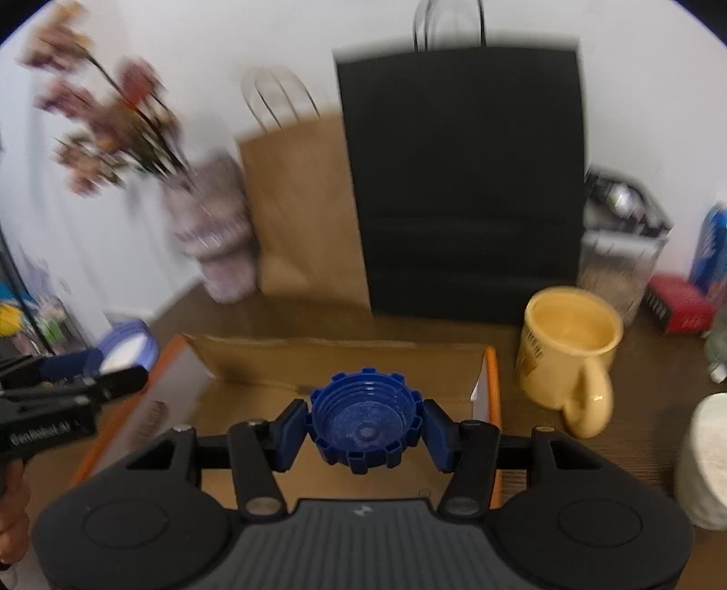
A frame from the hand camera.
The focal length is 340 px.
[request] Looking at this photo, what's the depth of the spot at pixel (581, 389), in cm?
[reply] The depth is 23.6 cm.
[request] Let me know the depth of the spot at pixel (542, 271). (in cm)
[reply] Depth: 33.3 cm.
[request] depth of the spot at pixel (197, 172)
(in cm)
[reply] Approximately 41.5 cm.
